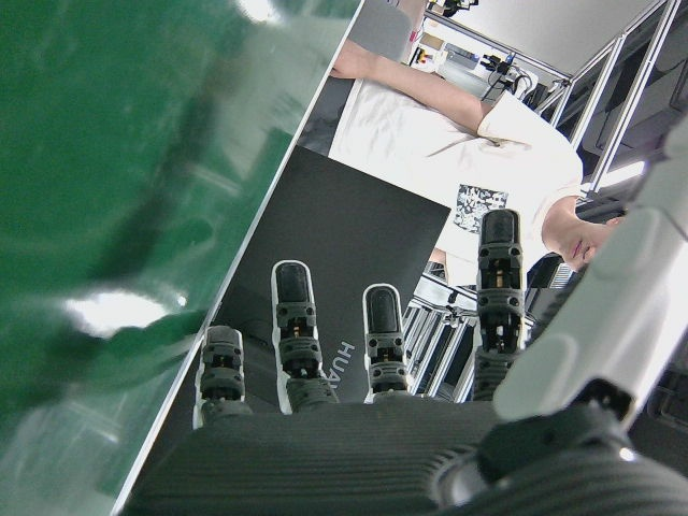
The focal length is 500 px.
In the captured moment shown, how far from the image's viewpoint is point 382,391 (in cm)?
21.9

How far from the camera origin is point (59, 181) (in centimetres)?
7.8

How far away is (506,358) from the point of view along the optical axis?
0.176m

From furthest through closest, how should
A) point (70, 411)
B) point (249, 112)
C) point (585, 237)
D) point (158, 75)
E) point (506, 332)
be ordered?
point (585, 237)
point (506, 332)
point (249, 112)
point (70, 411)
point (158, 75)

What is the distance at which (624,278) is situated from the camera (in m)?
0.071

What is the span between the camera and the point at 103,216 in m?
0.097

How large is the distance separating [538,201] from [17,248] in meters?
1.255

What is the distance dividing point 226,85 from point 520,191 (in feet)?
3.850

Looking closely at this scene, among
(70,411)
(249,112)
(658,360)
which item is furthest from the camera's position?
(249,112)

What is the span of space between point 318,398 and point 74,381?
0.092 meters

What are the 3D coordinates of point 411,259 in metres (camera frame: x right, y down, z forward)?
(0.085, -0.003, 0.642)

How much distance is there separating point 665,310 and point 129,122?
0.092 metres

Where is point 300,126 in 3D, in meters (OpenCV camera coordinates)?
(-0.022, -0.067, 0.245)

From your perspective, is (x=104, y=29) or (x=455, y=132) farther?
(x=455, y=132)

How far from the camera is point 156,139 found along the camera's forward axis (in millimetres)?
103

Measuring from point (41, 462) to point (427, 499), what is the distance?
10.3 centimetres

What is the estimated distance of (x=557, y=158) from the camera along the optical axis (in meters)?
1.187

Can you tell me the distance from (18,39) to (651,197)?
87mm

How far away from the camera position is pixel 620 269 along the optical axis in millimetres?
72

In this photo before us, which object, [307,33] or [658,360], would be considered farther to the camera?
[307,33]

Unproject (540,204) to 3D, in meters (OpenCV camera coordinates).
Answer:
(0.473, -0.139, 1.212)

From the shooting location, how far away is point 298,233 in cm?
66.2

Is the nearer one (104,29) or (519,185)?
(104,29)
